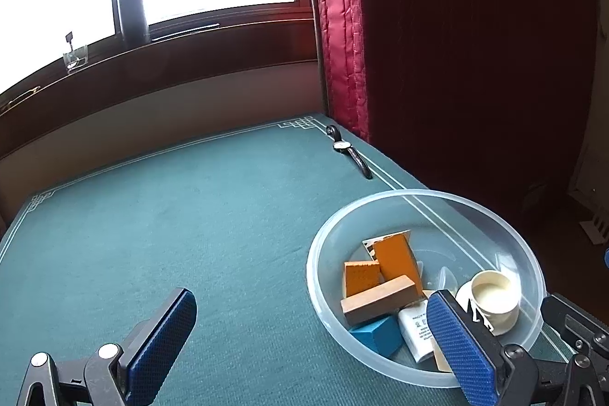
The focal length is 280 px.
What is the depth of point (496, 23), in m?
0.455
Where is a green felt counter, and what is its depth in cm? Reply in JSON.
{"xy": [198, 228], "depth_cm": 33.6}
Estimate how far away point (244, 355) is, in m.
0.204
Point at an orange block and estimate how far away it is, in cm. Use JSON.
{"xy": [360, 277], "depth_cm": 23.5}
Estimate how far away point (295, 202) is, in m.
0.371
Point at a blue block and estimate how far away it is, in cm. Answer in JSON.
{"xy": [376, 334], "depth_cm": 19.1}
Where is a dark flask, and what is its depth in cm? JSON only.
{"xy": [131, 12], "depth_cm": 44.5}
